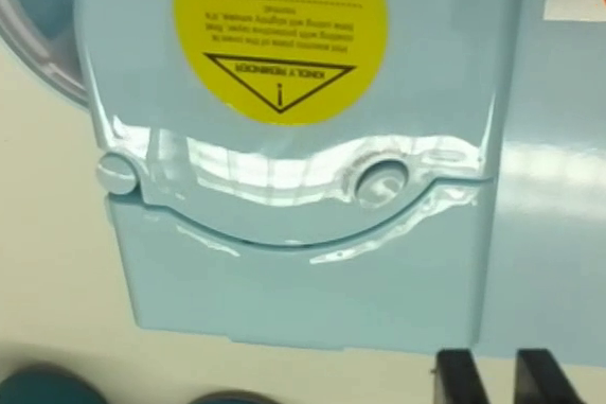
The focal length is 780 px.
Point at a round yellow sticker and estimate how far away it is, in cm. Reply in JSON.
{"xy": [280, 0], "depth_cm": 22.7}
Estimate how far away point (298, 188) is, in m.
0.26
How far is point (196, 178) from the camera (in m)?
0.27
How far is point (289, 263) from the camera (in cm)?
28.5
